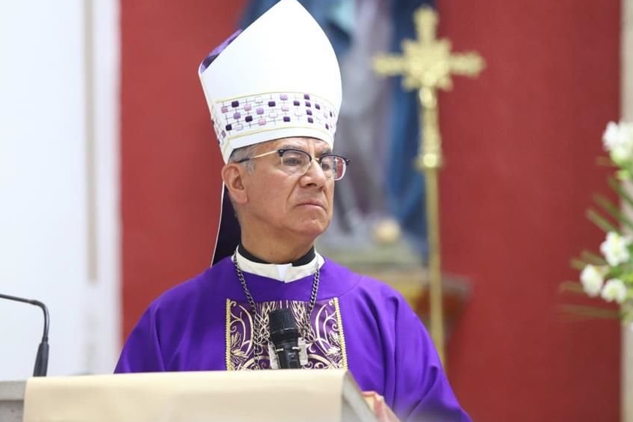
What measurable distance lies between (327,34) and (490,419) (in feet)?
6.69

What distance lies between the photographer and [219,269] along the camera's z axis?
6956 mm

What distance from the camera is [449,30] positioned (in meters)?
13.0

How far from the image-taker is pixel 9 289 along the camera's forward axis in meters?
11.9

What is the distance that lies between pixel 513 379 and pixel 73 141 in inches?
99.7

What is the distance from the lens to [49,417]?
16.4 ft

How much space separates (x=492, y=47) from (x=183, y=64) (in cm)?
163

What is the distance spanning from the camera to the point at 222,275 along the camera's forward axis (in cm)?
692

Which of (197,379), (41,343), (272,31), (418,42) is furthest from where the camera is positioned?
(418,42)

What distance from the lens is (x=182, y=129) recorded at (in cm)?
1332

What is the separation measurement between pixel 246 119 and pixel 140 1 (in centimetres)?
674

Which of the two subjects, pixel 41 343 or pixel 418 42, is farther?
pixel 418 42

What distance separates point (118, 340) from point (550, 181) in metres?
2.41

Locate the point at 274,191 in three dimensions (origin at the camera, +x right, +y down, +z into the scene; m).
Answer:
(-0.11, -0.05, 6.54)

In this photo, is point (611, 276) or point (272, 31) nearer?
point (611, 276)

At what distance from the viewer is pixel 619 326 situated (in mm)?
12177

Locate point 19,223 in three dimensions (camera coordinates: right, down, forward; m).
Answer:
(-1.41, 0.06, 12.22)

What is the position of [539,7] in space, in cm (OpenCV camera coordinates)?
(110, -100, 1270)

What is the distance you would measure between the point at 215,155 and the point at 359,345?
678 cm

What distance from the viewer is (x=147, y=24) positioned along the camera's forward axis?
1343cm

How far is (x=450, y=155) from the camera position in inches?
513

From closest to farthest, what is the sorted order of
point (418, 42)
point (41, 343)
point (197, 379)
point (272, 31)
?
point (197, 379) → point (41, 343) → point (272, 31) → point (418, 42)

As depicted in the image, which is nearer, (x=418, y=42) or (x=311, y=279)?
(x=311, y=279)
